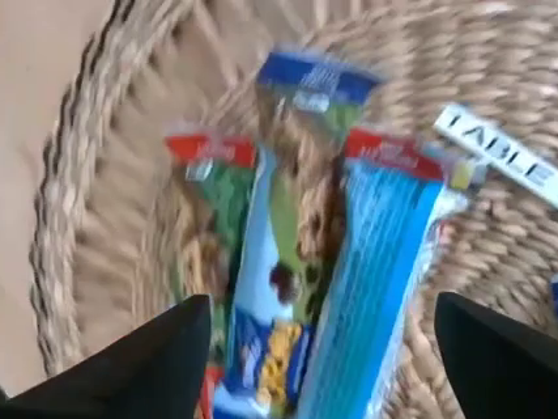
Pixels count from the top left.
Suppose the light blue bar seen at x=375, y=288 is dragged straight away from the red-and-green bar seen at x=209, y=249. Which way does it move in the camera's view, left or right? -> Right
Nudge the red-and-green bar seen at x=209, y=249 a little leftward in the picture: are the light blue bar seen at x=375, y=288 and the red-and-green bar seen at x=209, y=249 then further apart or closer together? -> Further apart
